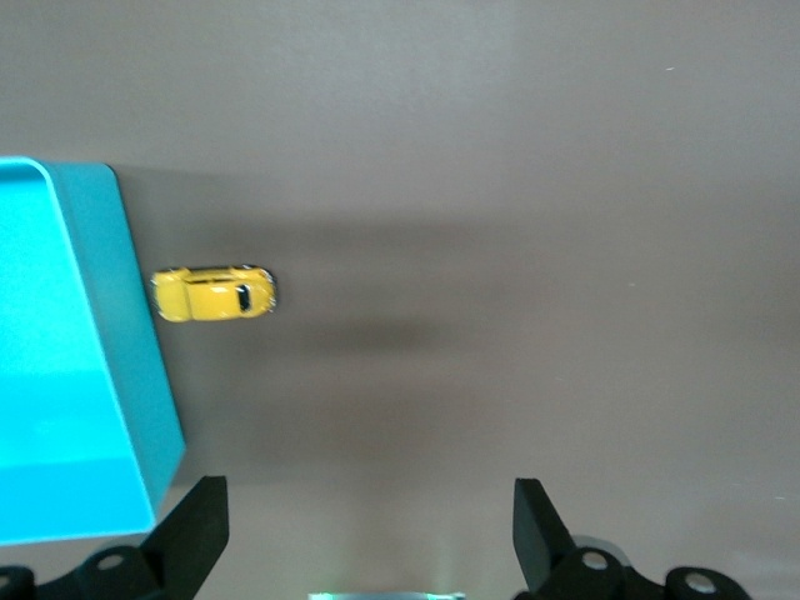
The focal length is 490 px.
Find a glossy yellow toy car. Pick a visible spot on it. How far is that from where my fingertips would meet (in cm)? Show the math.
Where the fingertips would meet: pixel (373, 488), depth ≈ 16.4 cm
Glossy yellow toy car: pixel (206, 293), depth ≈ 42.9 cm
Forward = object depth − fingertip depth = 42.9 − 16.4 = 26.5 cm
Right of the fingertips ≈ -16.5 cm
Down from the fingertips ≈ -7.3 cm
Total distance = √(forward² + right² + down²) = √(26.5² + (-16.5)² + (-7.3)²) = 32.1 cm
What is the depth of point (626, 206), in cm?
45.0
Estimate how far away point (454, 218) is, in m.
0.447
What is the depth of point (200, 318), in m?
0.437
